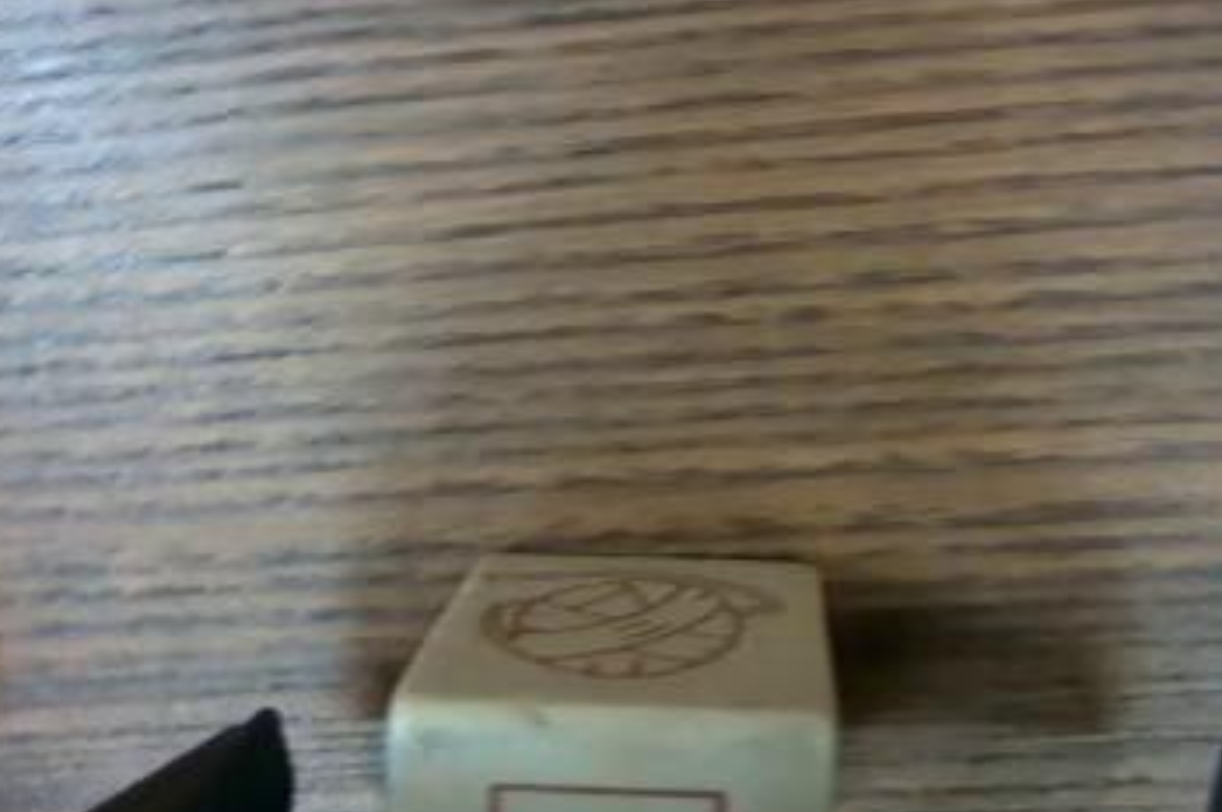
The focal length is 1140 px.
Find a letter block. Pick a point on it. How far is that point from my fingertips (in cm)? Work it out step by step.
Where the fingertips would meet: pixel (746, 785), depth ≈ 9.5 cm
Letter block: pixel (614, 701), depth ≈ 7.8 cm
Ahead = object depth − fingertip depth = 7.8 − 9.5 = -1.7 cm
Right of the fingertips ≈ -0.9 cm
Down from the fingertips ≈ -1.2 cm
Total distance = √(ahead² + right² + down²) = √((-1.7)² + (-0.9)² + (-1.2)²) = 2.3 cm
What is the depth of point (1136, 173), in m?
0.10
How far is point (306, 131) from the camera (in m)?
0.10
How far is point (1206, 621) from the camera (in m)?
0.10
